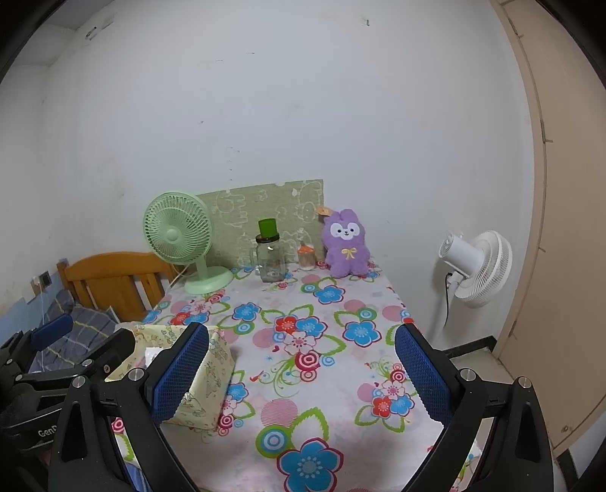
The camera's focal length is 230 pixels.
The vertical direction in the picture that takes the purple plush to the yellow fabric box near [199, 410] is down.
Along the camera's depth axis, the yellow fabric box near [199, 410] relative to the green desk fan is closer.
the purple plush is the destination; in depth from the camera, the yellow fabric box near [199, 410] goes farther
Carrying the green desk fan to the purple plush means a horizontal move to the right in the frame.
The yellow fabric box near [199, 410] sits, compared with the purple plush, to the left in the photo.
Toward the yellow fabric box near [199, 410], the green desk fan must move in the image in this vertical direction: down.
